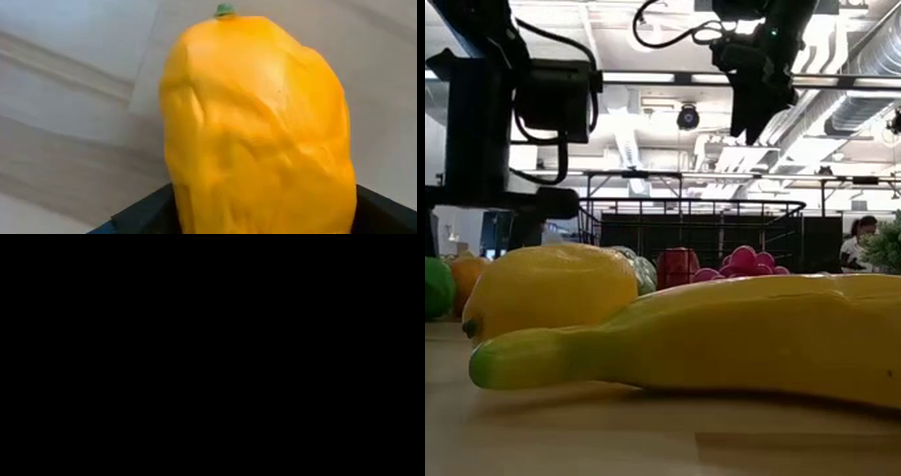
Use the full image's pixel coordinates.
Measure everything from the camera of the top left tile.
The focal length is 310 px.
(1) I want to touch the orange fruit seen at (258, 161). How should I move, in my own frame?
Solution: Left: 0.6 cm / up: 2.6 cm / back: 2.8 cm.
